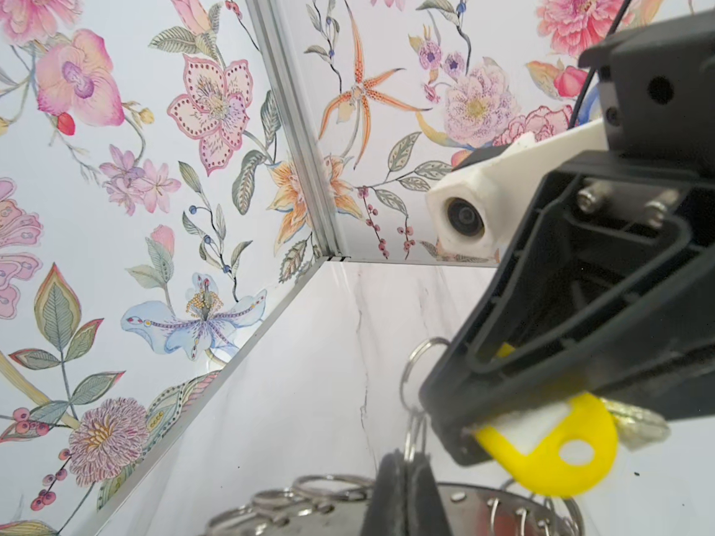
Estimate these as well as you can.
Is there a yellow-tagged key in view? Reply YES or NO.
YES
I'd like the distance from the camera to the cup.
I can't spot any cup.
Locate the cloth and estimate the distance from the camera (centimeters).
I can't see the cloth here.
